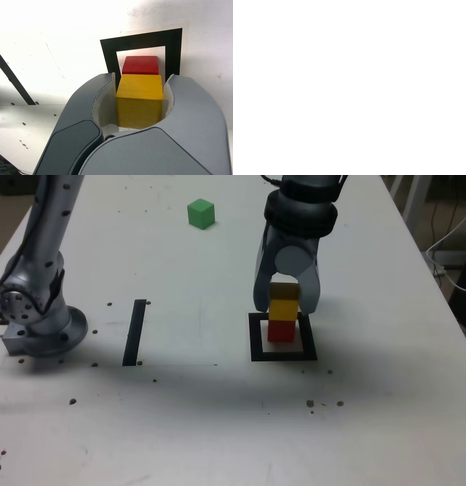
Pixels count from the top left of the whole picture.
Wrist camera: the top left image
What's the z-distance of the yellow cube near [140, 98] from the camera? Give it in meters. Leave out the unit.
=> 0.112
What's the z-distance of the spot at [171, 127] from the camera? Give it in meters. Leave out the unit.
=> 0.062
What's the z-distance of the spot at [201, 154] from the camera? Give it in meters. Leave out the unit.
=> 0.051
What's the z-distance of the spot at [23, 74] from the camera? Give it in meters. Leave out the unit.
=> 0.242
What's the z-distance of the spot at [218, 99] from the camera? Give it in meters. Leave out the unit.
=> 0.202
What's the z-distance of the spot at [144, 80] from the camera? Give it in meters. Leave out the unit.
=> 0.130
